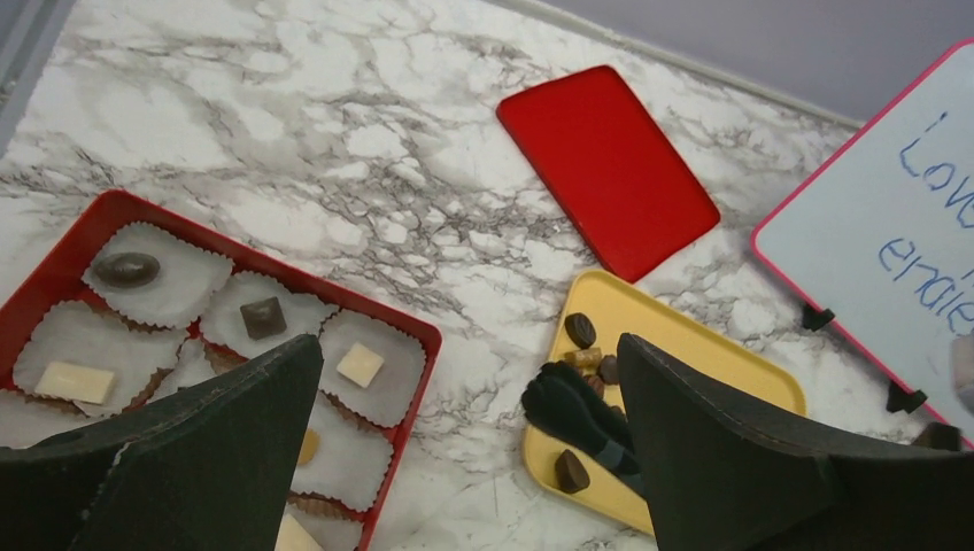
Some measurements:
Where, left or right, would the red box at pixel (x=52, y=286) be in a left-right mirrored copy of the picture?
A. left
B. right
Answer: B
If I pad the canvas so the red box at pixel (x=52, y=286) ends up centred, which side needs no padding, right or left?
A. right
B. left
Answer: A
